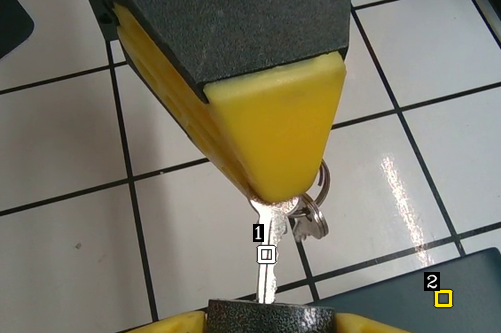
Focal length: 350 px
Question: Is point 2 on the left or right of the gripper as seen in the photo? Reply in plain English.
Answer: For alignment with point 2, the direction of travel is right.

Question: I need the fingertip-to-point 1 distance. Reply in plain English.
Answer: Measured from the fingertips, point 1 is 0.020 m away.

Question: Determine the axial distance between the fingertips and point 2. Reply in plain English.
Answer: In the pointing direction, the distance still to close between the jaws and point 2 is 0.094 m.

